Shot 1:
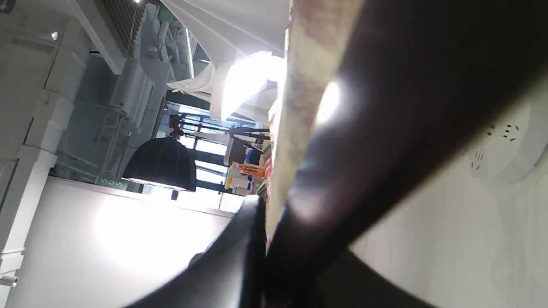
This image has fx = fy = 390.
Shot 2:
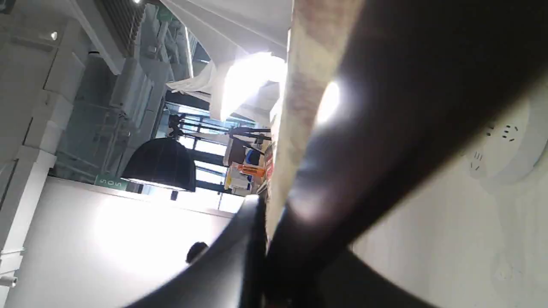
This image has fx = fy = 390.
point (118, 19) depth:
4.46 m
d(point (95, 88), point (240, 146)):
2.31 m
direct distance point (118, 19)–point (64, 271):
2.72 m
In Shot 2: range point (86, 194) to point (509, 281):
4.30 m
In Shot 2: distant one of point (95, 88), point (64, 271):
point (95, 88)
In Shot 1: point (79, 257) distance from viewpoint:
3.68 m
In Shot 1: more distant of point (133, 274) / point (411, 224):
point (133, 274)
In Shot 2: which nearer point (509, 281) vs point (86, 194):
point (509, 281)
